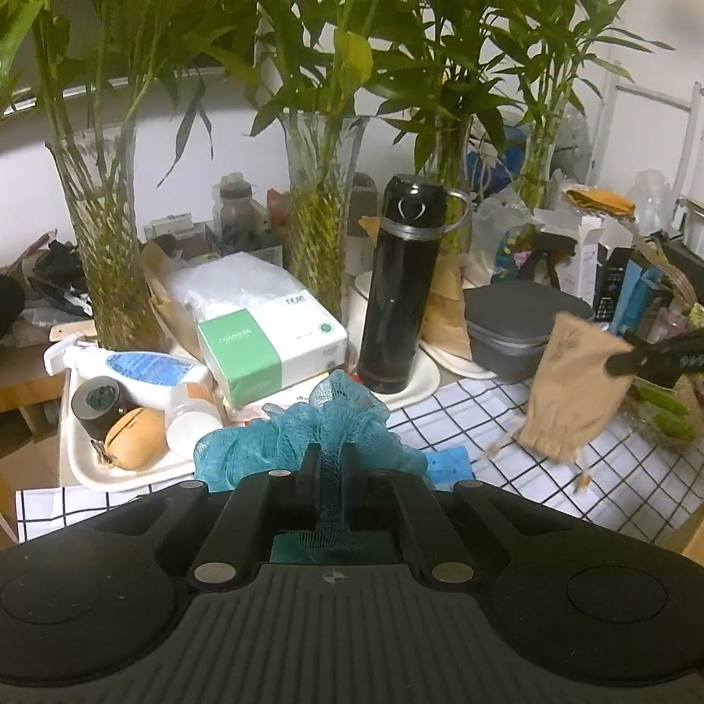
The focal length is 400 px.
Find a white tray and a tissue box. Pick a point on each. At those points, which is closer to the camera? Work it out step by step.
White tray: pixel (458, 365), depth ≈ 50.6 cm
Tissue box: pixel (265, 348), depth ≈ 38.1 cm
Compare the depths: 38.1 < 50.6
Closer to the camera: tissue box
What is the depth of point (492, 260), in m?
0.653
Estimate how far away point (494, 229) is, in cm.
63.9
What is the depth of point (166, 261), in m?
0.496
